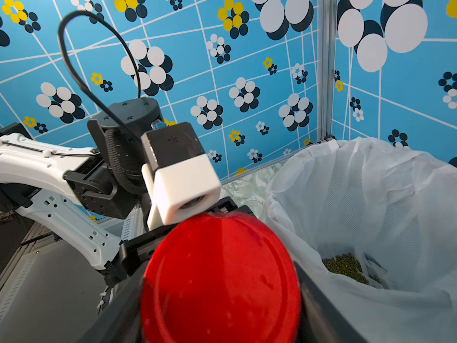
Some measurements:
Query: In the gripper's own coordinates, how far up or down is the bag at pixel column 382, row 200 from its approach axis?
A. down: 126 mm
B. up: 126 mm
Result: A
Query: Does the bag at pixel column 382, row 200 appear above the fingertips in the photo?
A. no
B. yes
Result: B
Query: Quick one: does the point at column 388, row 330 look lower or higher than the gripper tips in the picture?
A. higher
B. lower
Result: B
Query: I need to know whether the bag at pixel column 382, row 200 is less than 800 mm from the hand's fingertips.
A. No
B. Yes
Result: B
